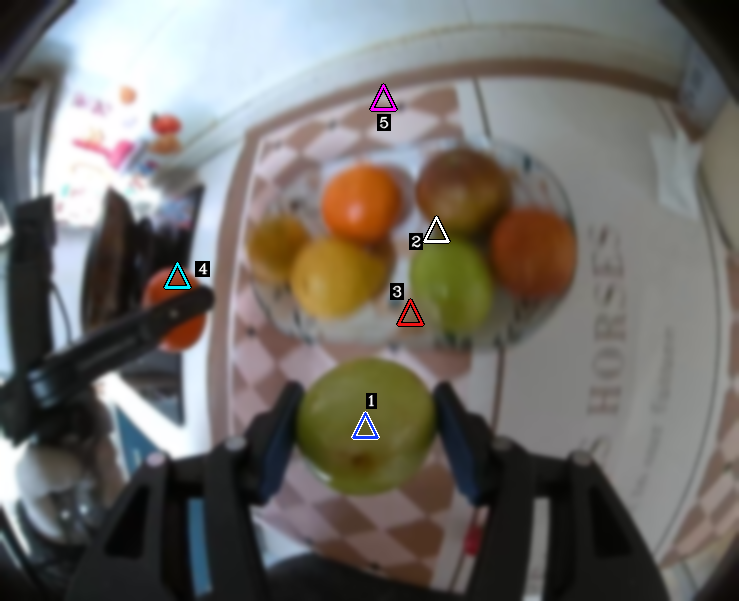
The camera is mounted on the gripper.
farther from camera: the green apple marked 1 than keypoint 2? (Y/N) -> N.
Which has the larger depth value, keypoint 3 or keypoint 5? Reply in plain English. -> For keypoint 3 versus keypoint 5, the deeper object is keypoint 5.
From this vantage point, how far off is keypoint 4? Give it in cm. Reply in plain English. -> Keypoint 4 is at a depth of 17.5cm.
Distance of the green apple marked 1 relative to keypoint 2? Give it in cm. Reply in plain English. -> Going straight from keypoint 2 to the green apple marked 1 covers 13.6cm.
